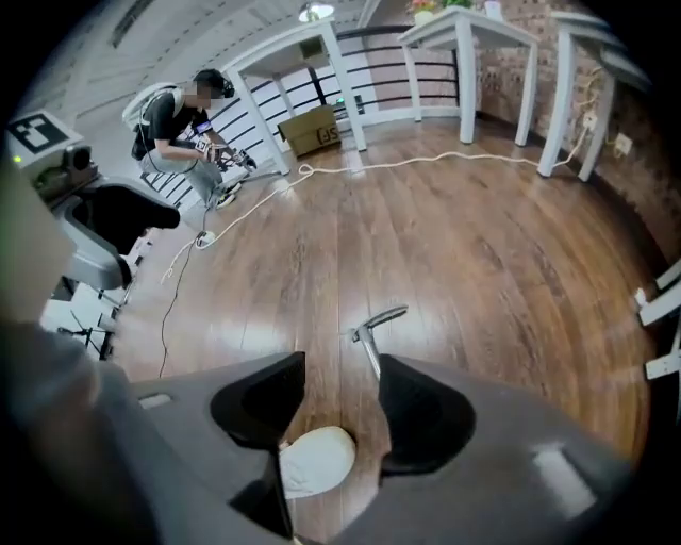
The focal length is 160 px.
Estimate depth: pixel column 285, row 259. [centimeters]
47.4
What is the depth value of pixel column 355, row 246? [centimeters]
42.3
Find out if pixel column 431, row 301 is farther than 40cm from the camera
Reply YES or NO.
NO
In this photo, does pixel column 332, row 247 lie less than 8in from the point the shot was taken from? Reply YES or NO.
NO
